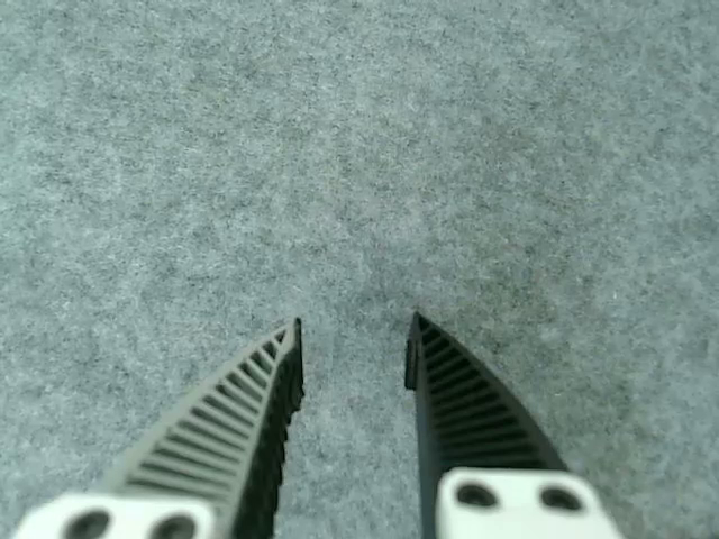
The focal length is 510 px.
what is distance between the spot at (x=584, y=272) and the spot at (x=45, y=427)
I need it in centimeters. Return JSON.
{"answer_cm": 20.6}
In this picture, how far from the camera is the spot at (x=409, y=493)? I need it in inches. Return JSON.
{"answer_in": 7.4}
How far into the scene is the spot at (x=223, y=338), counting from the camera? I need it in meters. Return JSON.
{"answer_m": 0.182}
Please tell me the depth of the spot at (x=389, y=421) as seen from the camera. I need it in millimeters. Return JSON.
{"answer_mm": 188}
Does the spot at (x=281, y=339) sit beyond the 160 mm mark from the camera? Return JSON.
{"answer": false}
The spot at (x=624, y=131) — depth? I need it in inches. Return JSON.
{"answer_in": 8.3}
